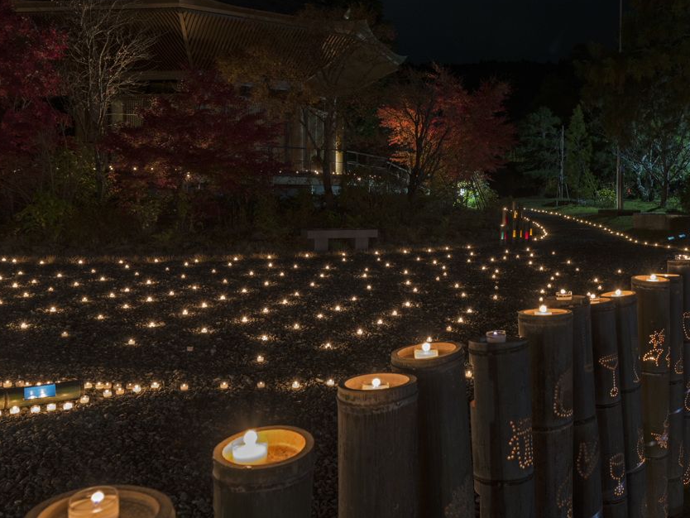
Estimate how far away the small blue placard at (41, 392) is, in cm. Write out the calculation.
Endpoints: (24, 394), (55, 389)
Physical size: about 21.1 cm
Apparent size = sqrt((55 - 24)^2 + (394 - 389)^2) = 31 px
Focal length: about 550 px
Distance from the camera = focal length * physical size / apparent size = 550 * 21.1 / 31 = 374.4 cm
